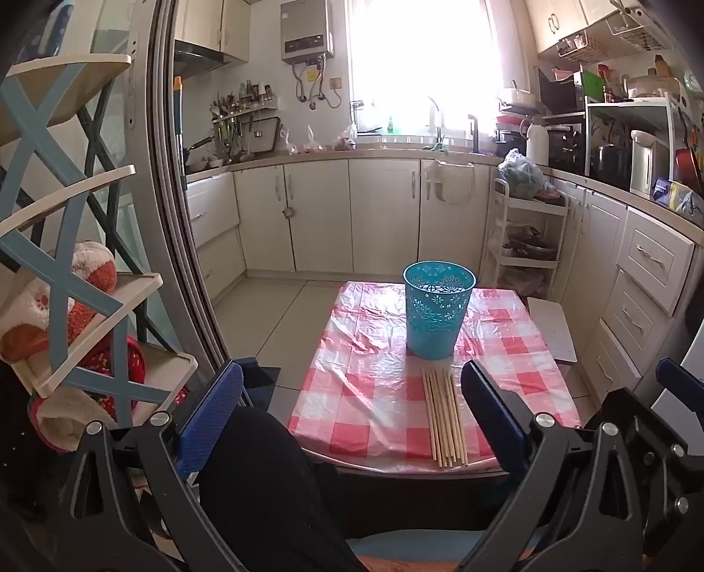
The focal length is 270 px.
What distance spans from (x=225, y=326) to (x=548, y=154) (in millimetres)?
2010

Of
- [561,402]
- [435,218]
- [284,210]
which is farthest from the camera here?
[284,210]

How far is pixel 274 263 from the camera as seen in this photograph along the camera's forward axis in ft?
5.510

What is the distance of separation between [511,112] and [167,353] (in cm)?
189.6

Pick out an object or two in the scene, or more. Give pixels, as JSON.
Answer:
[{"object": "window", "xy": [422, 61]}]

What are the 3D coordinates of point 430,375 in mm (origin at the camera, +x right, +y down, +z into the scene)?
(145, 163, 456)

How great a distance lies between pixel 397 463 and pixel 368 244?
127.9 centimetres

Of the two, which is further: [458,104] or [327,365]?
[458,104]

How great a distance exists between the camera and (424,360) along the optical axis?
0.495m

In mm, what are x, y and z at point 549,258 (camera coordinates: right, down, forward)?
(971, -131, 1053)

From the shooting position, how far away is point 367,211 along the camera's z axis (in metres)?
1.405

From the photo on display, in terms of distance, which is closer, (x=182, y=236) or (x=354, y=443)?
(x=354, y=443)

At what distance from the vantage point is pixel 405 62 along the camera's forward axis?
1.409 metres

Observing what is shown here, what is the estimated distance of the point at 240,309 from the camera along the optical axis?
1.444m

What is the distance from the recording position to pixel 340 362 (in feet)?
1.649

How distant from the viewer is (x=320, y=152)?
4.251ft

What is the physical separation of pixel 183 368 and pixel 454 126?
6.607 feet

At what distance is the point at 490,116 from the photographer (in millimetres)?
1458
